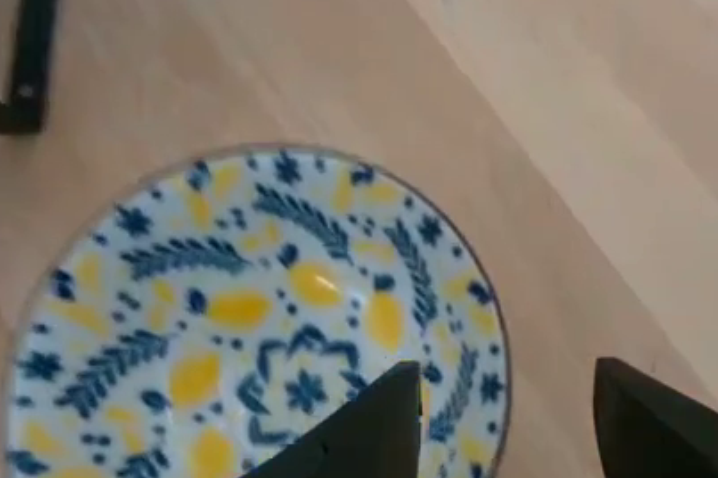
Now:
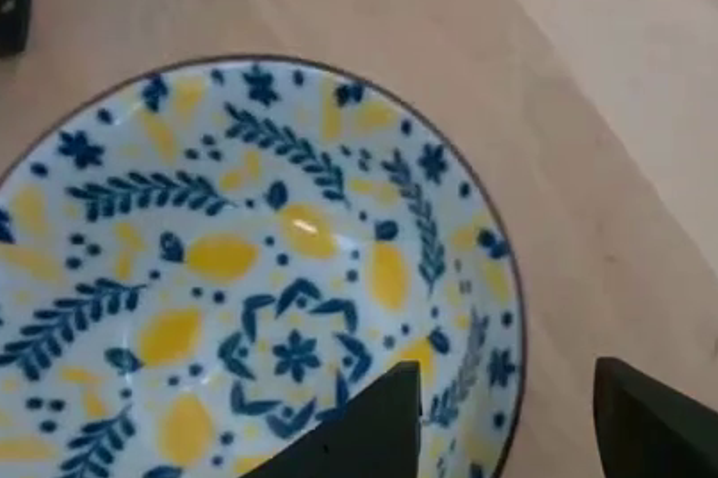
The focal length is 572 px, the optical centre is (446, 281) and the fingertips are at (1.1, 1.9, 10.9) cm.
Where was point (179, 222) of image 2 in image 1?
[204, 280]
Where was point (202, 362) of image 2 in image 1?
[223, 400]
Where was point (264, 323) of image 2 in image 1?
[276, 364]
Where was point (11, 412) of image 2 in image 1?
[71, 447]
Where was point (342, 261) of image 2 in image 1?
[344, 309]
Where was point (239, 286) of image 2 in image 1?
[254, 333]
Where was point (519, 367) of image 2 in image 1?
[505, 386]
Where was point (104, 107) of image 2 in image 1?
[157, 188]
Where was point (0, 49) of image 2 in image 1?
[20, 129]
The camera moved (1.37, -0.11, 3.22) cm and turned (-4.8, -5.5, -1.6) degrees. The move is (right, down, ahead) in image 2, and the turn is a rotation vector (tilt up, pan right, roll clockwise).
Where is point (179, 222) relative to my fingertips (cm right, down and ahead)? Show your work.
In image 1: (204, 280)
Lens distortion: small
Corrected for the turn = (204, 280) rotated by (4.8, 5.5, 1.6) degrees = (266, 227)
Disparity in x = 266 - 179 = 87 px
Pixels from centre = 266 - 446 = -180 px
Depth = (focal length · move right - pixels from centre · move ahead) / disparity = (572 · 1.37 - (-180) · 3.22) / 87 = (783.64 - (-579.6)) / 87 = 1363.24 / 87 = 15.7 cm
Right of the camera = (x - centre x) · depth / focal length = (179 - 446) · 15.7 / 572 = -7.3 cm
Down from the camera = (y - centre y) · depth / focal length = (222 - 281) · 15.7 / 572 = -1.6 cm
From the fingertips = (right, down, depth) - fingertips = (-7.3, -1.6, 15.7) - (1.1, 1.9, 10.9) = (-8.4, -3.5, 4.8) cm
Between the fingers? no
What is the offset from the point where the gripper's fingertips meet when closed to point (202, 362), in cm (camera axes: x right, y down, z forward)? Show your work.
In image 1: (223, 400)
Lens distortion: small
Corrected for the turn = (223, 400) rotated by (4.8, 5.5, 1.6) degrees = (284, 343)
Disparity in x = 284 - 202 = 82 px
Pixels from centre = 284 - 446 = -162 px
Depth = (focal length · move right - pixels from centre · move ahead) / disparity = (572 · 1.37 - (-162) · 3.22) / 82 = (783.64 - (-521.64)) / 82 = 1305.28 / 82 = 15.9 cm
Right of the camera = (x - centre x) · depth / focal length = (202 - 446) · 15.9 / 572 = -6.8 cm
Down from the camera = (y - centre y) · depth / focal length = (362 - 281) · 15.9 / 572 = 2.3 cm
From the fingertips = (right, down, depth) - fingertips = (-6.8, 2.3, 15.9) - (1.1, 1.9, 10.9) = (-7.9, 0.4, 5.0) cm
Between the fingers? no
